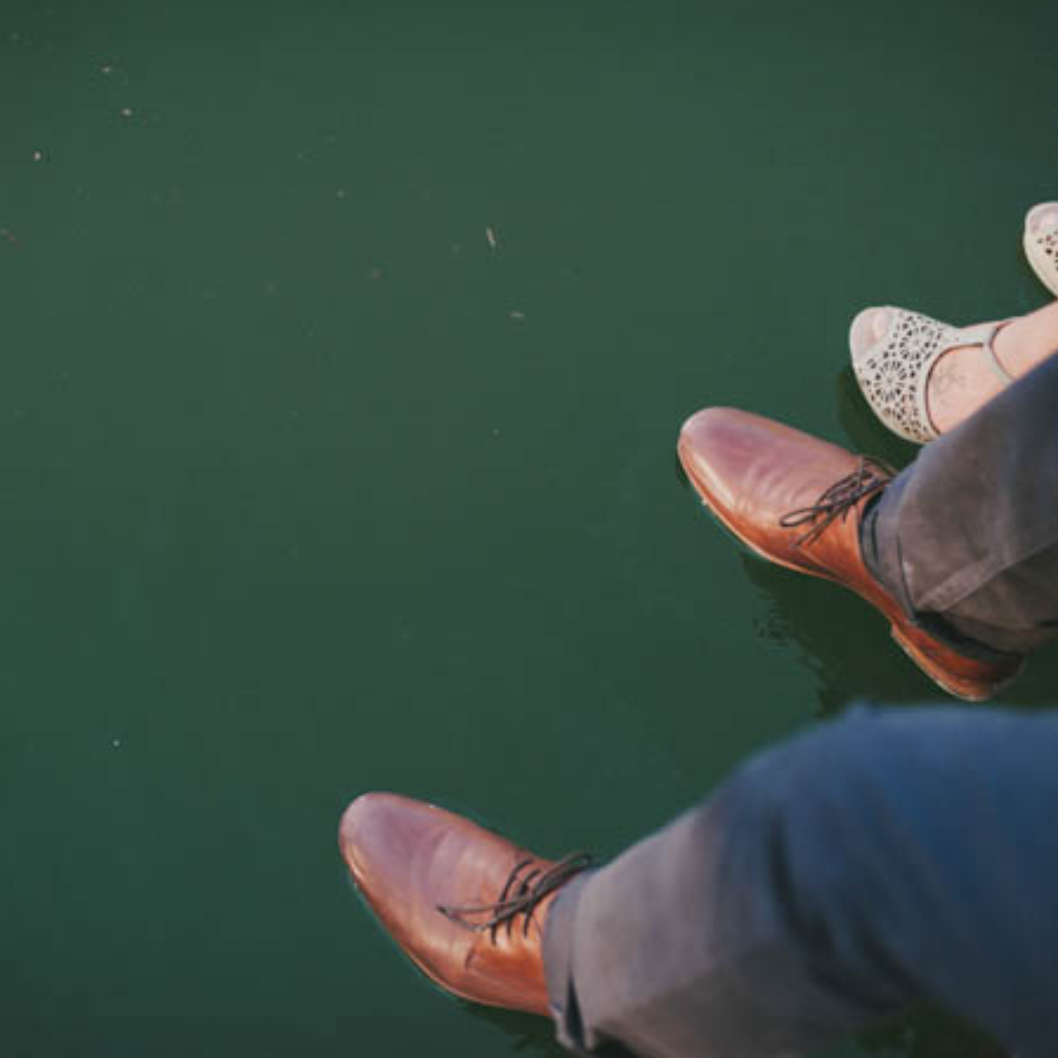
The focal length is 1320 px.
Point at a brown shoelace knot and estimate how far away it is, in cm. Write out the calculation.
Location: (518, 896)
Opposite edges: (461, 926), (589, 856)
Apparent size = √((589 - 461)² + (926 - 856)²) = 146 px
Physical size ≈ 8.5 cm
Depth = focal length × physical size / apparent size = 1320 × 8.5 / 146 = 76.8 cm
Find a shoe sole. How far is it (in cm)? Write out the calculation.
Location: (834, 579)
Opposite edges: (678, 464), (985, 700)
Apparent size = √((985 - 678)² + (700 - 464)²) = 387 px
Physical size ≈ 26.5 cm
Depth = focal length × physical size / apparent size = 1320 × 26.5 / 387 = 90.4 cm
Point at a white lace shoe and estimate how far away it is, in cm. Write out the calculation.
Location: (910, 362)
Opposite edges: (860, 383), (1009, 322)
Apparent size = √((1009 - 860)² + (383 - 322)²) = 161 px
Physical size ≈ 12.1 cm
Depth = focal length × physical size / apparent size = 1320 × 12.1 / 161 = 99.2 cm
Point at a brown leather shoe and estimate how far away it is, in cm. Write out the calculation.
Location: (813, 523)
Opposite edges: (695, 414), (993, 693)
Apparent size = √((993 - 695)² + (693 - 414)²) = 408 px
Physical size ≈ 28.3 cm
Depth = focal length × physical size / apparent size = 1320 × 28.3 / 408 = 91.6 cm
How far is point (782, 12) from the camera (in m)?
1.202
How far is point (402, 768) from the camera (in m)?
0.885
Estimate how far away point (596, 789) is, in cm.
88.3
